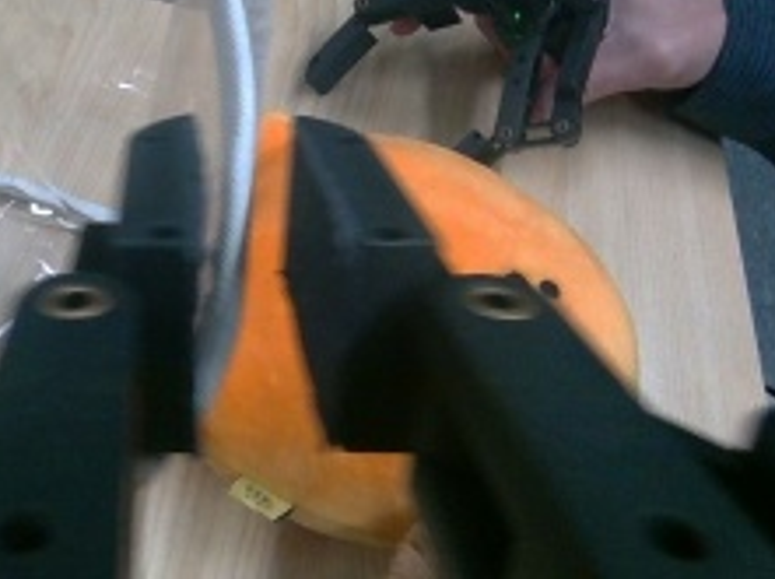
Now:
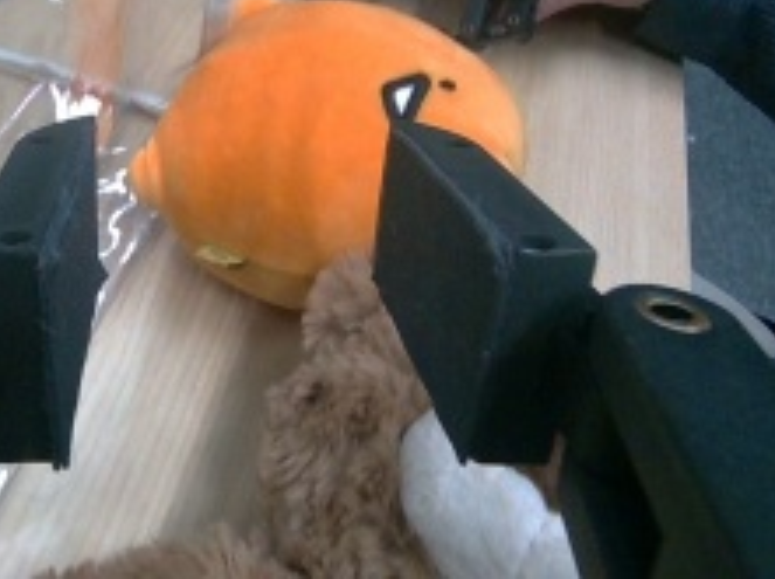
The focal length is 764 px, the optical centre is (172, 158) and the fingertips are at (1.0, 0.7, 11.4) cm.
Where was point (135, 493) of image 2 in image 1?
out of view
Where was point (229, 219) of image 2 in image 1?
[272, 456]
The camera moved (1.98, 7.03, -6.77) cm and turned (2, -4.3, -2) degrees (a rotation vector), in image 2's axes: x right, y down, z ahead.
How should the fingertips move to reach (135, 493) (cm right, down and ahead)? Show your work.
In image 1: out of view, so can't triangulate
Depth ~ 27.9 cm
Right of the camera = (x - centre x) * depth / focal length = (135 - 172) * 27.9 / 764 = -1.4 cm
Down from the camera = (y - centre y) * depth / focal length = (493 - 158) * 27.9 / 764 = 12.2 cm
From the fingertips = (right, down, depth) - fingertips = (-1.4, 12.2, 27.9) - (1.0, 0.7, 11.4) = (-2.4, 11.5, 16.5) cm
Between the fingers? no
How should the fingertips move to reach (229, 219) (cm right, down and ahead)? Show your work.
In image 1: (272, 456)
Lens distortion: small
With the camera's turn undone = (272, 456) rotated by (-2, 4.3, 2) degrees = (322, 496)
Shift in y = 496 - 219 = 277 px
Pixels from centre = 496 - 158 = 338 px
Depth = (focal length * move down - pixels from centre * move ahead) / shift = (764 * 7.03 - 338 * (-6.77)) / 277 = (5370.92 - (-2288.26)) / 277 = 7659.18 / 277 = 27.7 cm
Right of the camera = (x - centre x) * depth / focal length = (229 - 172) * 27.7 / 764 = 2.1 cm
Down from the camera = (y - centre y) * depth / focal length = (219 - 158) * 27.7 / 764 = 2.2 cm
From the fingertips = (right, down, depth) - fingertips = (2.1, 2.2, 27.7) - (1.0, 0.7, 11.4) = (1.1, 1.5, 16.3) cm
Between the fingers? no
